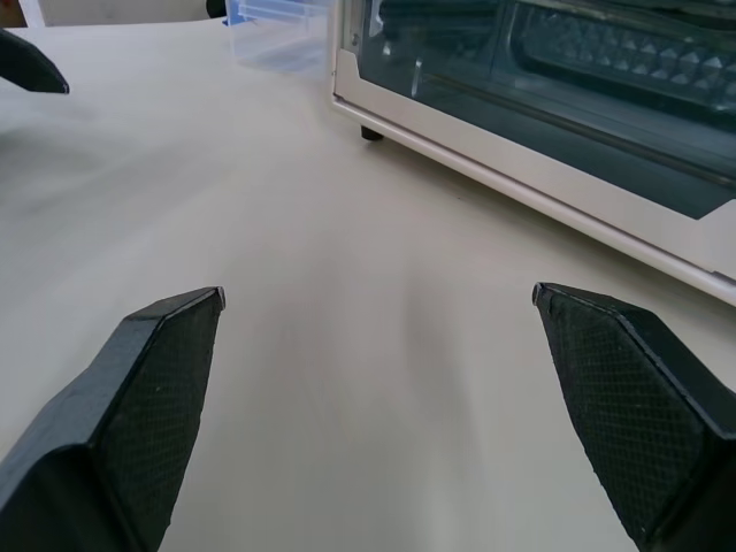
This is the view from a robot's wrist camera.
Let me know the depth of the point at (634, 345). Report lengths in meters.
Around 0.069 m
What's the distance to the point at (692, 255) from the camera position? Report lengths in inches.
Around 7.7 in
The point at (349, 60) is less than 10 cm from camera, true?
No
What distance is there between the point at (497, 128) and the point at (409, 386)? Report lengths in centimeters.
Around 15.4 cm
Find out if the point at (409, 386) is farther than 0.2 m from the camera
No
